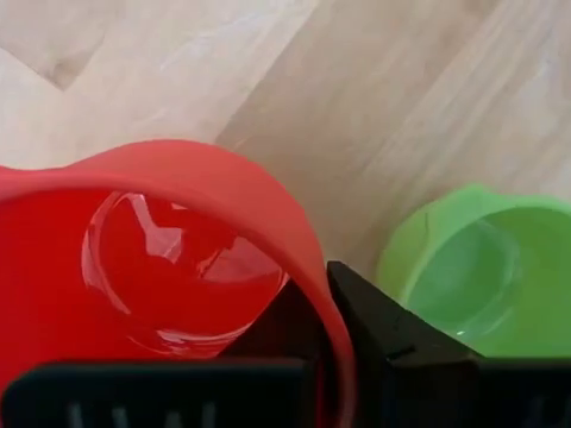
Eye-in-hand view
Give the depth of the red cup seen at <120, 285> relative to the camera.
A: 19.6 centimeters B: 47.4 centimeters C: 12.6 centimeters D: 30.5 centimeters
C
dist the red cup seen at <120, 285> to the point at <387, 205>?
A: 4.9 centimeters B: 9.7 centimeters
B
If I'm looking through this camera, how far away is the point at <352, 400>?
A: 26.6 centimeters B: 7.4 centimeters C: 14.0 centimeters
B
In this picture, how far from the camera is the point at <387, 205>?
A: 14.3 centimeters B: 7.3 centimeters C: 54.3 centimeters D: 27.8 centimeters
A
